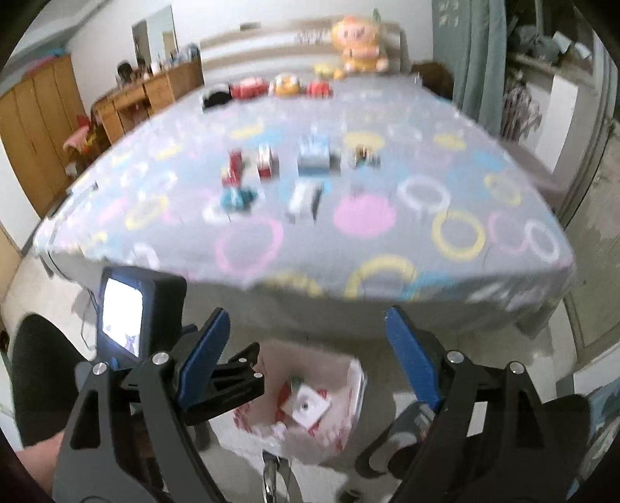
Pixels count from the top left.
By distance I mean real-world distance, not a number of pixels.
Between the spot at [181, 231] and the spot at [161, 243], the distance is 4.2 centimetres.
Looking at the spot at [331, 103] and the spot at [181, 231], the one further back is the spot at [331, 103].
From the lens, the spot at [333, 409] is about 50.9 centimetres away.
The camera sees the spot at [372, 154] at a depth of 49.2 centimetres.
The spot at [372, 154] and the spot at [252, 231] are 32.3 centimetres apart.
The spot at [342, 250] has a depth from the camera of 32.2 centimetres.
